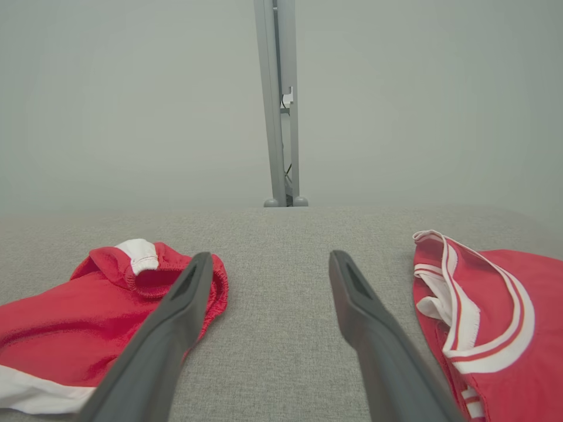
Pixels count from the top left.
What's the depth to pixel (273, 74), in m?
0.648 m
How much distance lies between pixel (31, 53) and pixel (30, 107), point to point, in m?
0.129 m
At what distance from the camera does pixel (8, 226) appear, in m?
0.483 m
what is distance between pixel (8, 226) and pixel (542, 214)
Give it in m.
1.195 m
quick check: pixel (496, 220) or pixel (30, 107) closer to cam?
pixel (496, 220)
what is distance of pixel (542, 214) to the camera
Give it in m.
0.759 m
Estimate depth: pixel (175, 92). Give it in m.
0.666 m
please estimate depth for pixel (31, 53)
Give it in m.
0.631 m
